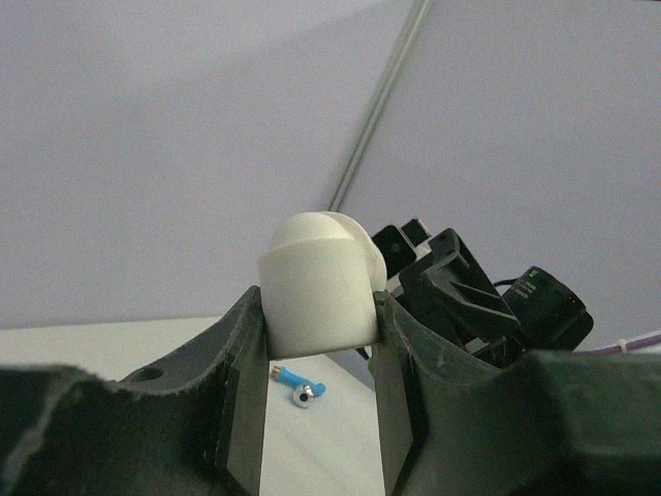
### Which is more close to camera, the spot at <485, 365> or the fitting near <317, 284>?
The spot at <485, 365>

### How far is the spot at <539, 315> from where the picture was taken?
326 mm

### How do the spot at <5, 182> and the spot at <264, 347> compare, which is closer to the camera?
The spot at <264, 347>

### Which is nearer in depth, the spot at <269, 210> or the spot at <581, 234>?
The spot at <581, 234>

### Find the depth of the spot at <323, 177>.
983 mm

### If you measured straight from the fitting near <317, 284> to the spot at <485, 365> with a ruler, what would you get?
57 mm

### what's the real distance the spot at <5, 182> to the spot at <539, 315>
619 mm

